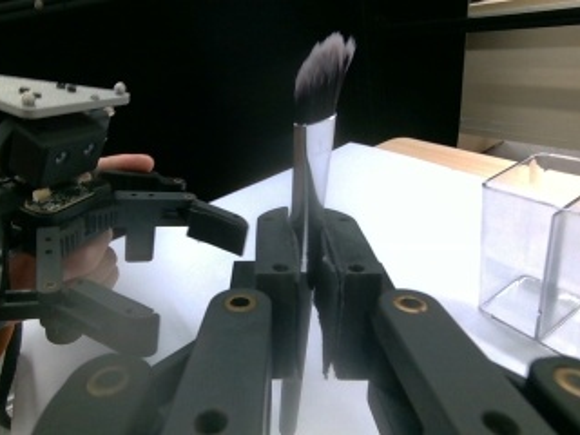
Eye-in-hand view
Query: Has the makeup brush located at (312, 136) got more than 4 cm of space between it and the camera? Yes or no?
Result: yes
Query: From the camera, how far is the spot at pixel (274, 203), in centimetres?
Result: around 49.6 cm
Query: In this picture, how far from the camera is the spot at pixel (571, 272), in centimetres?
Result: around 21.6 cm
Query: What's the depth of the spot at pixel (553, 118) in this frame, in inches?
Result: around 54.0 in
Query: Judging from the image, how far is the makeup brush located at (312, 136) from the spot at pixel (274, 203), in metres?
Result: around 0.417 m
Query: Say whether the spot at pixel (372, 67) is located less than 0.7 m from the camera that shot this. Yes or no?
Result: no
